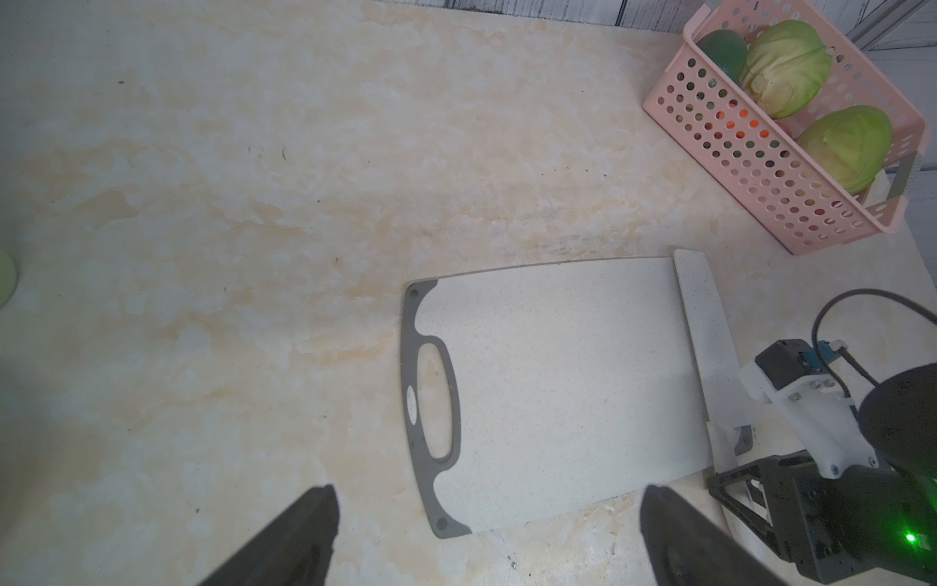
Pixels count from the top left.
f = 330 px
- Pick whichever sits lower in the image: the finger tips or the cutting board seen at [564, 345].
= The finger tips.
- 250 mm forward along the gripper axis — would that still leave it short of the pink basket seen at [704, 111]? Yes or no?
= Yes.
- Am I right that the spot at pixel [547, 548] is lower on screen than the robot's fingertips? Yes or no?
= Yes.
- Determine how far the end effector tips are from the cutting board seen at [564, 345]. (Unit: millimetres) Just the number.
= 227
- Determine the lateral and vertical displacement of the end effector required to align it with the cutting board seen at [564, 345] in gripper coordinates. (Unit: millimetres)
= 84 right, 84 down
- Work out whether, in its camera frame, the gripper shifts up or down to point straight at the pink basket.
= up
